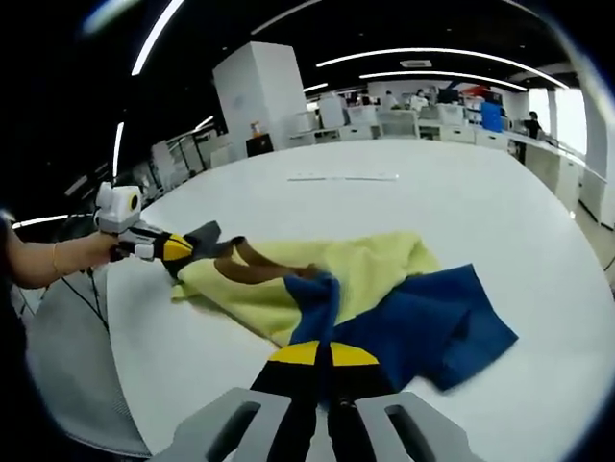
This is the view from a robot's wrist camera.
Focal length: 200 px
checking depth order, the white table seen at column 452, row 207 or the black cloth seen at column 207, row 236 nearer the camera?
the white table
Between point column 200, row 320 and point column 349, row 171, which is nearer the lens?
point column 200, row 320
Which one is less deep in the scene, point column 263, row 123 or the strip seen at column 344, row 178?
the strip seen at column 344, row 178
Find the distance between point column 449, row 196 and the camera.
0.288 m
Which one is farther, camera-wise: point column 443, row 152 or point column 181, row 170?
point column 181, row 170
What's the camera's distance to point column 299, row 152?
0.899 m
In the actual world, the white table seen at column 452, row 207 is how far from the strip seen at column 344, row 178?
0.256 m
